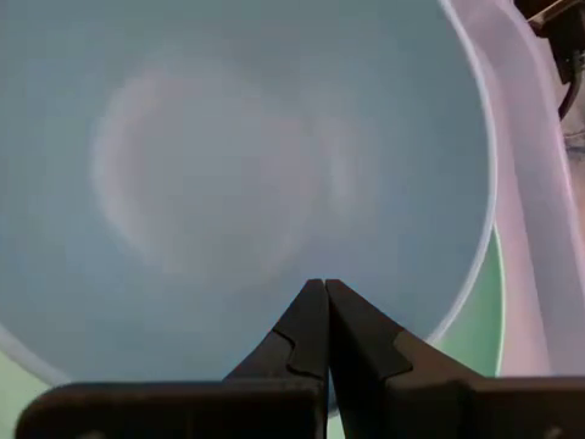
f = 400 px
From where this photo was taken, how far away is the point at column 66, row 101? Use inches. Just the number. 5.2
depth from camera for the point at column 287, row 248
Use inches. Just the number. 6.5
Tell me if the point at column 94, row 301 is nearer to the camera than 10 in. yes
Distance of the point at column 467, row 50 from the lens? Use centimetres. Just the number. 12.4
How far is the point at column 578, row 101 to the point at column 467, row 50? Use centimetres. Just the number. 61.8
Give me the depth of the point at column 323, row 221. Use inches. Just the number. 6.4
